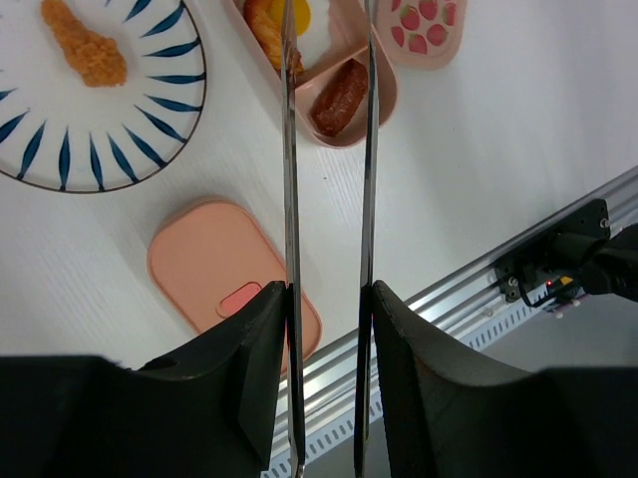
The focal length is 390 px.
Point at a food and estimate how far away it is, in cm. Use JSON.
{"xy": [335, 107], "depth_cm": 37.6}
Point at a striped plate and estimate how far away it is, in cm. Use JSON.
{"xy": [74, 136], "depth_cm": 31.9}
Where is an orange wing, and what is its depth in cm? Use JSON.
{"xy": [262, 25], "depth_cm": 32.0}
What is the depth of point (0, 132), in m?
0.301
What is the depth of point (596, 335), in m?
0.635
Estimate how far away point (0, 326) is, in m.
0.341
